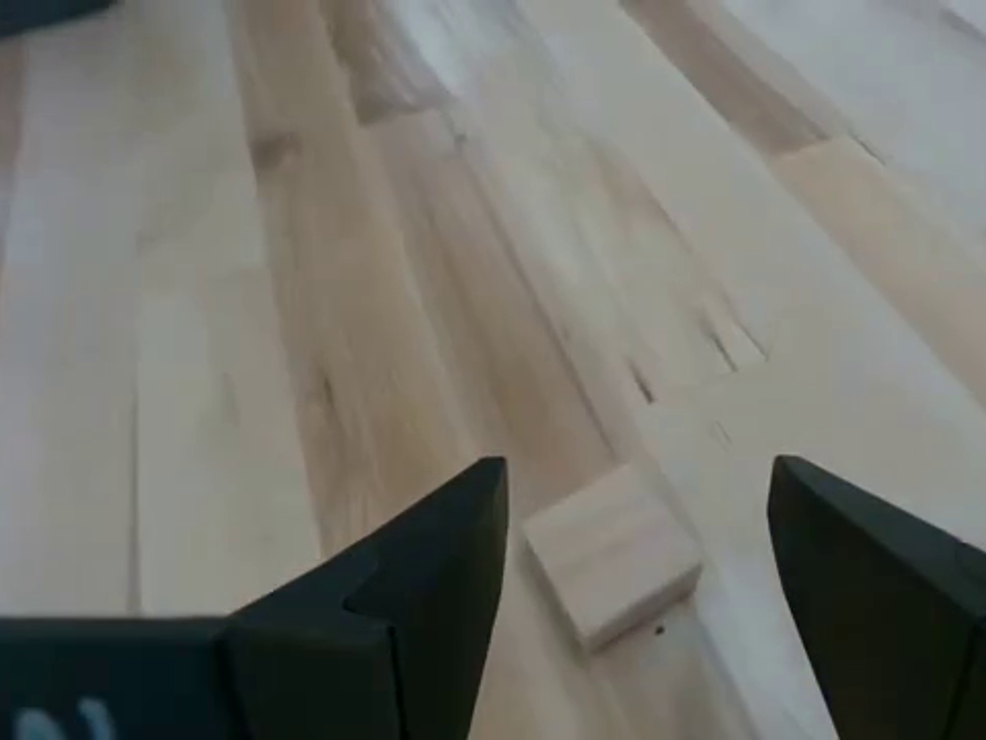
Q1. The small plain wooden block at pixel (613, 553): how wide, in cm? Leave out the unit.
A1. 3

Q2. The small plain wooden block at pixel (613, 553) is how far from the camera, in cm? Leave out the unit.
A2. 15

